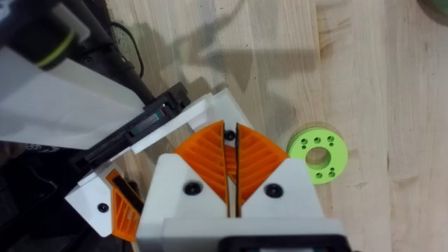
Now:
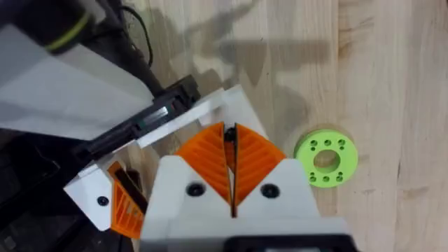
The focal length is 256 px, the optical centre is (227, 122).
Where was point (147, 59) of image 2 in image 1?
[138, 71]
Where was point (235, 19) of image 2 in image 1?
[220, 28]
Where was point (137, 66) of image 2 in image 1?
[127, 76]
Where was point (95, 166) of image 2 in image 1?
[94, 174]
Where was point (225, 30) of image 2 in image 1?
[211, 39]
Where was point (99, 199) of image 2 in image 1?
[99, 206]
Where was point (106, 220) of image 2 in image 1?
[107, 226]
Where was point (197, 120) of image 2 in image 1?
[187, 125]
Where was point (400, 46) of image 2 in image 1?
[377, 44]
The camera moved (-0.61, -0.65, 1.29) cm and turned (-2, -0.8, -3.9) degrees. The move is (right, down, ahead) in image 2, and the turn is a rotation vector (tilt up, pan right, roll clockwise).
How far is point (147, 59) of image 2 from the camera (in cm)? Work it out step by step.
Same point in image 1: (138, 71)
Lens distortion: small
Corrected for the turn = (138, 71) rotated by (2, 0.8, 3.9) degrees = (145, 56)
Disparity in y = 56 - 59 = -3 px, too small to triangulate
Depth by eye ≈ 37.1 cm
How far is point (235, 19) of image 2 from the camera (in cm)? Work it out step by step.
Same point in image 1: (220, 28)
Lens distortion: small
Corrected for the turn = (220, 28) rotated by (2, 0.8, 3.9) degrees = (230, 18)
Disparity in x = 230 - 235 = -5 px, too small to triangulate
Depth by eye ≈ 35.0 cm
